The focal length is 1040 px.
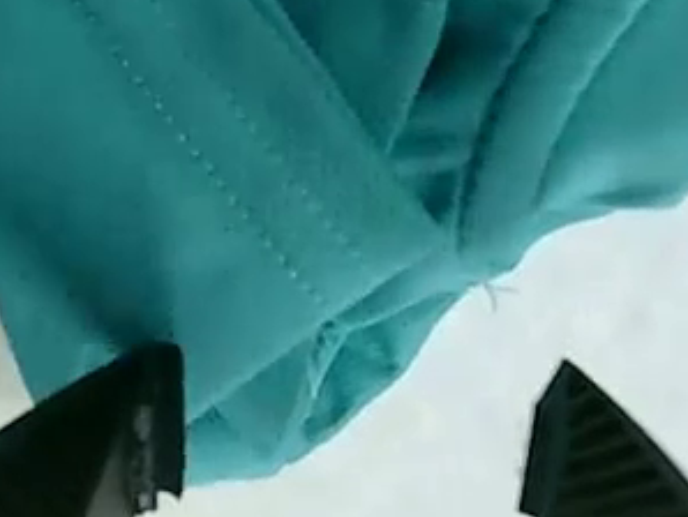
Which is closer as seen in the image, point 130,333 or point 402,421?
point 130,333

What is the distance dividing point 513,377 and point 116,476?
0.257ft

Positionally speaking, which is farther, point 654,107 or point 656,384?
point 656,384

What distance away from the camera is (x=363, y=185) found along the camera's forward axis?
122 mm

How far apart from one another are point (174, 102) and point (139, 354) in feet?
0.103

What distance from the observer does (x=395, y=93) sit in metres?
0.118

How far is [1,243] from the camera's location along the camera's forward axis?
13.2 centimetres

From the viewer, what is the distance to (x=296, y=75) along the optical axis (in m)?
0.119

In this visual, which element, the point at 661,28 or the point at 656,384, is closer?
the point at 661,28

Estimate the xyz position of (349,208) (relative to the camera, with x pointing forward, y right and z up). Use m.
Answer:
(0.123, 0.001, 0.006)

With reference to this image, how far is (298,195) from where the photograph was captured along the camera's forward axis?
0.404ft

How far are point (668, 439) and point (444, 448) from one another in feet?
0.118

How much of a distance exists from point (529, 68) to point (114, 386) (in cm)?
5.9

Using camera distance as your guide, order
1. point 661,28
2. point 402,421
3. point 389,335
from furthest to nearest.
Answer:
point 402,421 > point 389,335 > point 661,28

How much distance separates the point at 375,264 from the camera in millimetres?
125

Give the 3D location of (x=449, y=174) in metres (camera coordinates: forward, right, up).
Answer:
(0.122, 0.012, 0.010)

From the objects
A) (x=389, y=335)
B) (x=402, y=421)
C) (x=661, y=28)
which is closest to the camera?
(x=661, y=28)

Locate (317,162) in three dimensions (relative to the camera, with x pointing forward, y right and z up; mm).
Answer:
(122, -3, 11)

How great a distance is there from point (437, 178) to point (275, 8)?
2.7cm

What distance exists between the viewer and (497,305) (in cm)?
16.4

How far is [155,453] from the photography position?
123mm

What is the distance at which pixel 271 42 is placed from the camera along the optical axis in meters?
0.119
